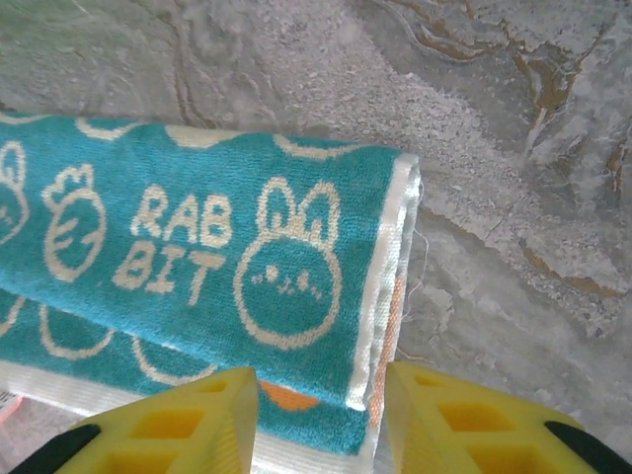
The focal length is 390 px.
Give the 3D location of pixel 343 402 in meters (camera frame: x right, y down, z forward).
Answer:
(0.010, 0.061, 0.143)

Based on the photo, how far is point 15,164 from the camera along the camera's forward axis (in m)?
0.20

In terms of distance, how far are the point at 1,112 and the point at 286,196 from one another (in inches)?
8.58

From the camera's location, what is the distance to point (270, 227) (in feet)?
0.53

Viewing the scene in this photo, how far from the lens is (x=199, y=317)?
0.16 meters

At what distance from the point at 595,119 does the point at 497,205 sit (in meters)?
0.05

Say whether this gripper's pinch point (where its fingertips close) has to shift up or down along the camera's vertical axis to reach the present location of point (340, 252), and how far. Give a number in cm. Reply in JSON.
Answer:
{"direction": "up", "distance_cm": 3.0}

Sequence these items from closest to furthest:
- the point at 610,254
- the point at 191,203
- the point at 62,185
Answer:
the point at 610,254 < the point at 191,203 < the point at 62,185

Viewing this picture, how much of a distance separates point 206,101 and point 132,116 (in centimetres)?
4.7

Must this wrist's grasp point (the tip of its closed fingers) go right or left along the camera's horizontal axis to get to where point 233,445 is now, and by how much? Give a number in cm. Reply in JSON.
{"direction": "left", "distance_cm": 1.7}

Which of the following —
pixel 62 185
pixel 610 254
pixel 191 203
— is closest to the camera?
pixel 610 254

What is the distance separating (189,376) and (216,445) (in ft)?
0.39

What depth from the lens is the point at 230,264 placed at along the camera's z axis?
0.543 ft

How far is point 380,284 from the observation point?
144mm

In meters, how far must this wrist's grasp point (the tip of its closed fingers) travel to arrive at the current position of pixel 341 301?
0.06

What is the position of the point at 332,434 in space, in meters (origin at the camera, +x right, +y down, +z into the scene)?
(0.006, 0.077, 0.149)

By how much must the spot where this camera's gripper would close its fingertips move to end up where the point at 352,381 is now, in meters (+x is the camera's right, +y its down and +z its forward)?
(0.012, 0.018, 0.048)

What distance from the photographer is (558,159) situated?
15.5 centimetres

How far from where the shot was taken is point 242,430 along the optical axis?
0.263 feet

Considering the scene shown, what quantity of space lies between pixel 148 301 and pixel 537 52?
0.659ft

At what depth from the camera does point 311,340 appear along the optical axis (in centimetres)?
14.8

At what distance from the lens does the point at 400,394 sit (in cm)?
8.0

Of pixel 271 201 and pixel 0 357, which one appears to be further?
pixel 0 357

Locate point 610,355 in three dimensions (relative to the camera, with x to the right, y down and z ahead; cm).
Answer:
(10.6, 4.3, 13.8)

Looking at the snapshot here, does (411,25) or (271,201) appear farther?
(411,25)

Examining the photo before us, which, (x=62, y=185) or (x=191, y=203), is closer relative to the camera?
(x=191, y=203)

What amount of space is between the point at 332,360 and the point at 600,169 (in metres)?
0.13
